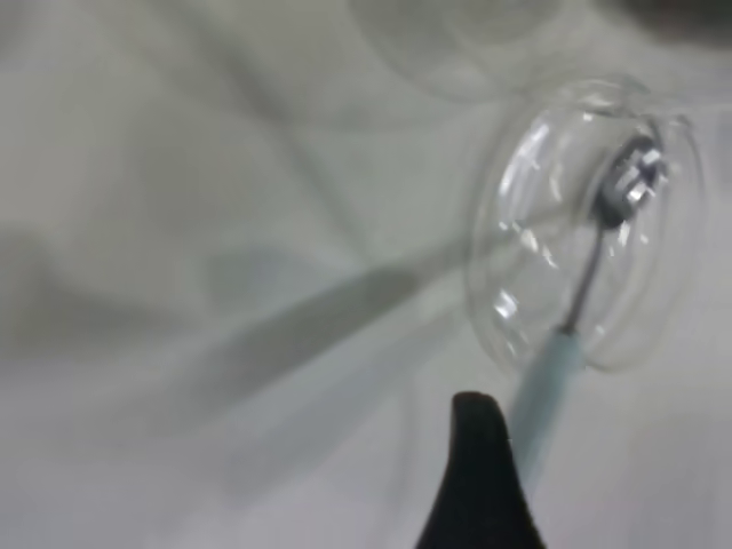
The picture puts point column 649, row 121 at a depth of 0.238 m.
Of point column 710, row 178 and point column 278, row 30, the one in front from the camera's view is point column 278, row 30.
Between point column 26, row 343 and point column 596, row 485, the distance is 0.225 m.
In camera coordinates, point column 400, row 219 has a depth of 0.170 m.
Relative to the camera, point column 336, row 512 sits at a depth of 0.181 m.
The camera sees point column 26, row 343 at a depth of 0.119 m.
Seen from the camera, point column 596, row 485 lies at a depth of 0.277 m.
